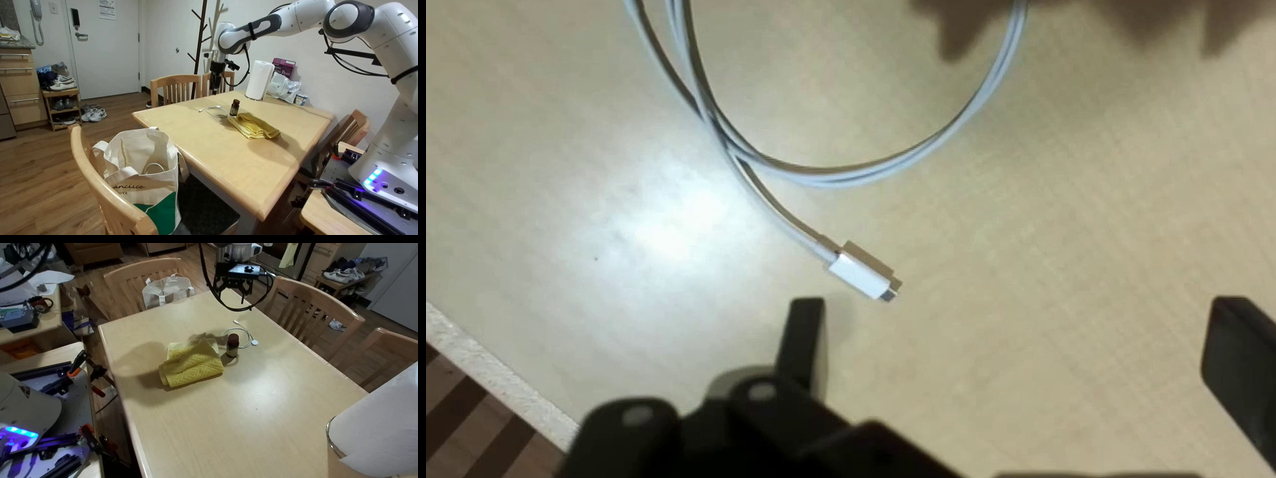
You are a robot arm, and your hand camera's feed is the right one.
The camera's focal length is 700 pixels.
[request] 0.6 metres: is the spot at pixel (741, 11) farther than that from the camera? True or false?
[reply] false
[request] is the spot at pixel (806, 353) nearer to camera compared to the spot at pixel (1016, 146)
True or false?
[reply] true
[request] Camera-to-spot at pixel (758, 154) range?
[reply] 0.28 metres
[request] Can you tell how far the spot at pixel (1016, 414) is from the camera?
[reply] 0.33 metres
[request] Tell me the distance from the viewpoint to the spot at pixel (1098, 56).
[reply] 0.27 metres
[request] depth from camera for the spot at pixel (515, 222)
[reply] 0.30 metres
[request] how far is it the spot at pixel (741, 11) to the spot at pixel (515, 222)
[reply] 0.13 metres
